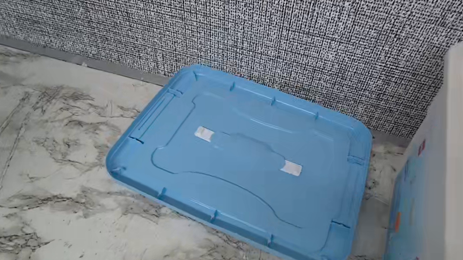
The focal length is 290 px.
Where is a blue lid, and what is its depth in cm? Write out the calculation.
Pixel: (243, 154)
Edges: (136, 118), (360, 204)
Span in the image = √((360 - 136)² + (204 - 118)²) = 240 px
Physical span ≈ 33.5 cm
Depth = focal length × physical span / span in the image = 290 × 33.5 / 240 = 40.5 cm
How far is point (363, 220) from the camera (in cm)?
38.0
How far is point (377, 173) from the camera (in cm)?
42.4
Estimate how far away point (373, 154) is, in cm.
44.3
